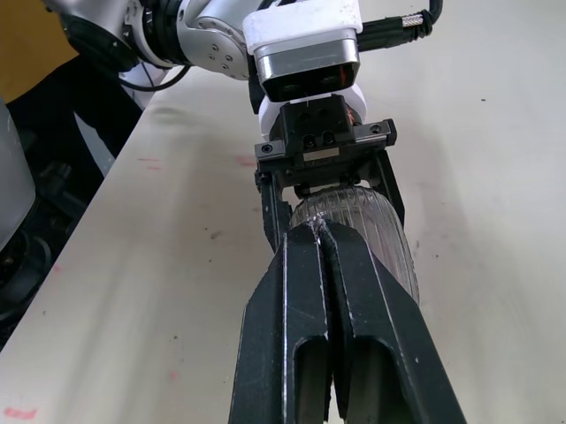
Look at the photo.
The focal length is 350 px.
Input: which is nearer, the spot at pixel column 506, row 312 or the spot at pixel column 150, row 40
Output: the spot at pixel column 506, row 312
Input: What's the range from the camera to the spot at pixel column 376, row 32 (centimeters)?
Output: 13.7 centimeters
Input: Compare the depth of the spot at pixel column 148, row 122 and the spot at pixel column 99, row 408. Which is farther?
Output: the spot at pixel column 148, row 122
